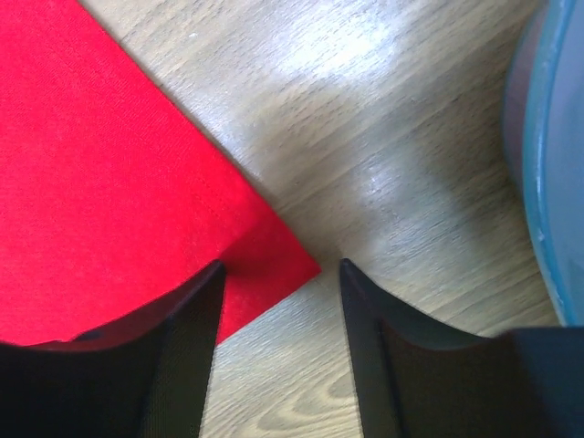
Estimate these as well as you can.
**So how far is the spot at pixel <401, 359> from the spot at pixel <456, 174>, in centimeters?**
9.4 cm.

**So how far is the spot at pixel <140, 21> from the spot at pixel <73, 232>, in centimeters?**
8.7 cm.

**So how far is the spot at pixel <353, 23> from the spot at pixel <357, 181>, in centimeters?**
5.5 cm.

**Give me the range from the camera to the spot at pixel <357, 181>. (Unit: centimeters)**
13.9 cm.

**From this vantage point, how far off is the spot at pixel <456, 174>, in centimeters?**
13.7 cm.

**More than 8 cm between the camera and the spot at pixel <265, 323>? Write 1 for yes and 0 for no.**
1

